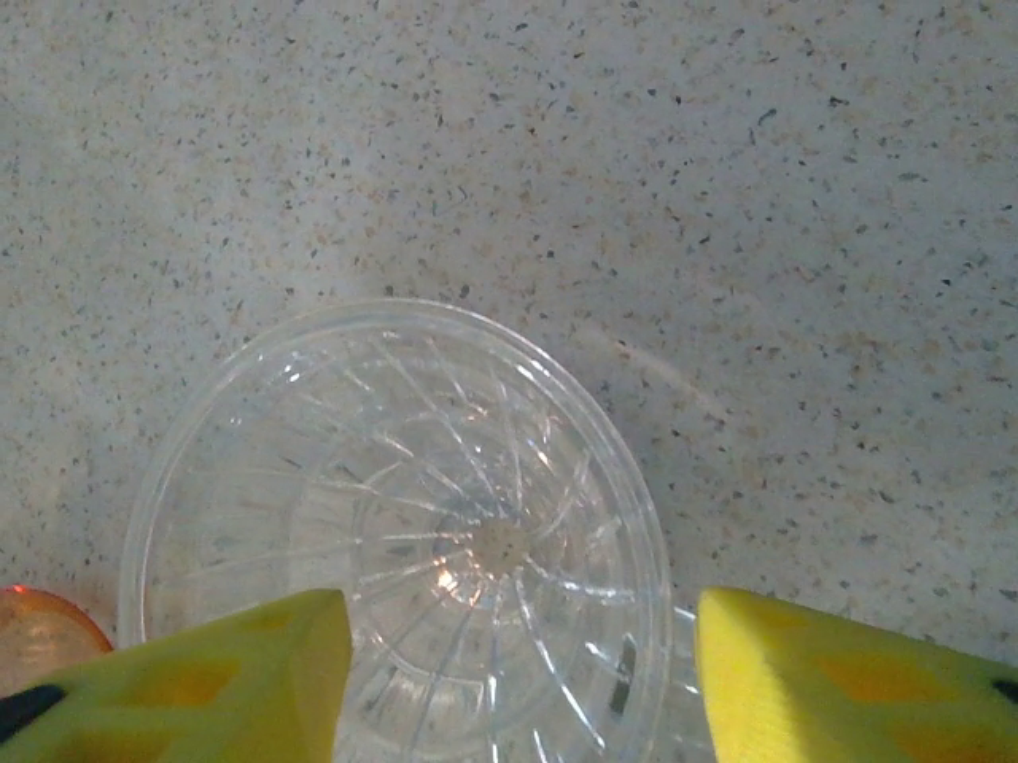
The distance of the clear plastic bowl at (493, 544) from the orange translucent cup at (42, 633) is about 182 mm.
